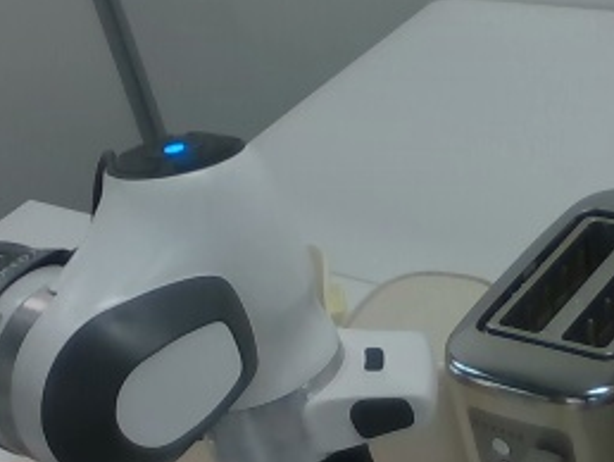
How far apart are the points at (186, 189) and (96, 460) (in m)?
0.131
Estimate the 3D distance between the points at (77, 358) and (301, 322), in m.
0.131
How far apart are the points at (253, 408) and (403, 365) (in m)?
0.083
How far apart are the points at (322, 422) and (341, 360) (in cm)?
3.8
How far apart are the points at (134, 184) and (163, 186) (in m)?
0.015
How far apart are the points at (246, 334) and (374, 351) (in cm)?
9.2
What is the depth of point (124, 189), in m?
0.679
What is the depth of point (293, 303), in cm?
72.2
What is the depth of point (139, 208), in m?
0.674
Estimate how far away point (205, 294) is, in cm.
67.6
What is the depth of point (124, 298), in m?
0.659
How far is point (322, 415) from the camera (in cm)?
73.9
